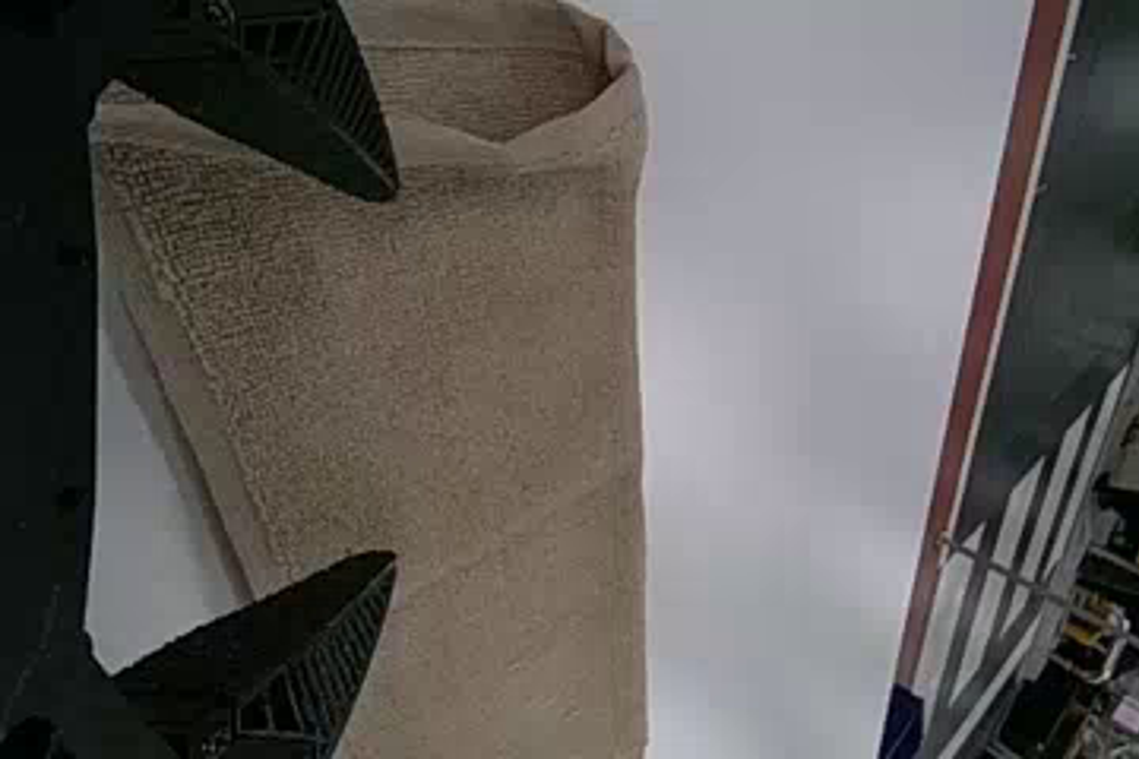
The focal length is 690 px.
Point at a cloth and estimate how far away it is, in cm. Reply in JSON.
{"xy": [393, 352], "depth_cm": 22.8}
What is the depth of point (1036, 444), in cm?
436.4
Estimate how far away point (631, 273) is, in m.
0.292
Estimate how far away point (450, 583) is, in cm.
28.4
